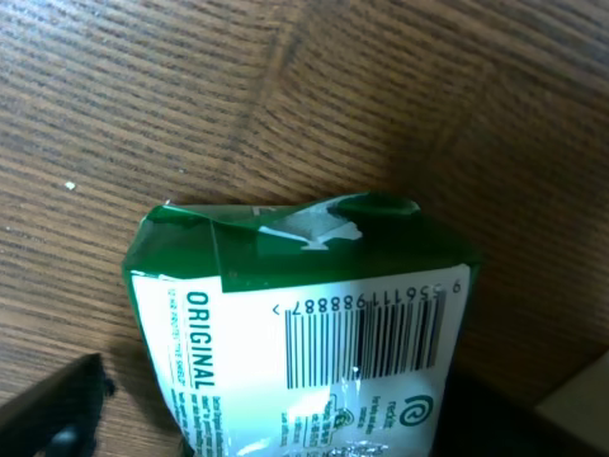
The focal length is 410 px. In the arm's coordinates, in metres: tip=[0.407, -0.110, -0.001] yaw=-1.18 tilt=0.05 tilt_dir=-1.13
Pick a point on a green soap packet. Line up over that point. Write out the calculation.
Green soap packet: pixel (298, 300)
Going straight down, the gripper lands at: (263, 346)
Offset right in the image ≈ 0.004 m
Offset up in the image ≈ 0.037 m
Image right, in the arm's axes = (cos(yaw), sin(yaw)) = (cos(-1.18), sin(-1.18)) = (0.381, -0.925)
Image up, in the arm's axes = (-sin(yaw), cos(yaw)) = (0.925, 0.381)
Move = offset right × image right + offset up × image up = 0.004 × (0.381, -0.925) + 0.037 × (0.925, 0.381) = (0.036, 0.010) m
New position = tip + move = (0.407, -0.110) + (0.036, 0.010) = (0.443, -0.100) m
Distance to move = √(0.036² + 0.010²) = 0.037 m
Already lined up (within 0.02 m)? 0.037 ≥ 0.02, so no
